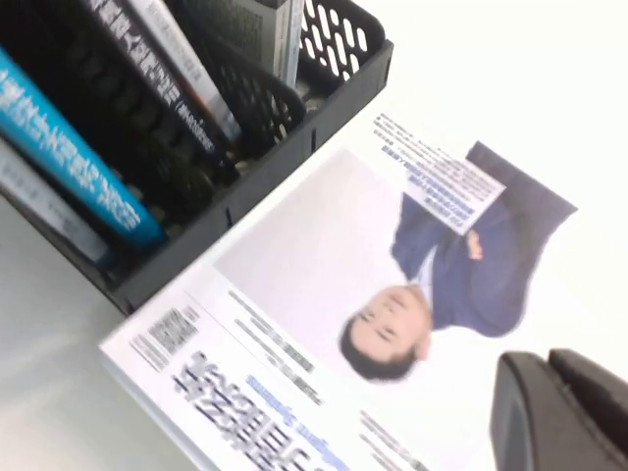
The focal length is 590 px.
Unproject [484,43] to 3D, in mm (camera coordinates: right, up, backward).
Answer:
(159, 182, -544)

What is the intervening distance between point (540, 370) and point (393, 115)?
1.228 feet

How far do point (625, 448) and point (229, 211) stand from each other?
0.32 meters

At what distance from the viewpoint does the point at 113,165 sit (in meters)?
0.41

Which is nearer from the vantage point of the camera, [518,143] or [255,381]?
[255,381]

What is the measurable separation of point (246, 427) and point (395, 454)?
0.09 m

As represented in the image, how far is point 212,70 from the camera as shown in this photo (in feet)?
1.43

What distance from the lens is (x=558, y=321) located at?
0.39m

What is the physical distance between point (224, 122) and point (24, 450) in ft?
0.83

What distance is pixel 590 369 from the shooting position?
0.334ft

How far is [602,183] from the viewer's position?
48.2cm

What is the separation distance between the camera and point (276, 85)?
403mm

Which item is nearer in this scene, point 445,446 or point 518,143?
point 445,446

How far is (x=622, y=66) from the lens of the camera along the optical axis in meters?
0.53

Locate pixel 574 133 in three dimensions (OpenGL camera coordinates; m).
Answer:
(0.222, 0.092, -0.502)

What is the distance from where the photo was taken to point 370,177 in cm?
43.2

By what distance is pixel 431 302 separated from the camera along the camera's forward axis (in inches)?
15.43

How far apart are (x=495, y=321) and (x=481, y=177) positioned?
0.11 metres

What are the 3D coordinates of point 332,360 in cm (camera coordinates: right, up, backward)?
(1.4, -7.4, -37.5)

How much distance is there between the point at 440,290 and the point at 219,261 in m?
0.15

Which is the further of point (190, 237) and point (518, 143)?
point (518, 143)
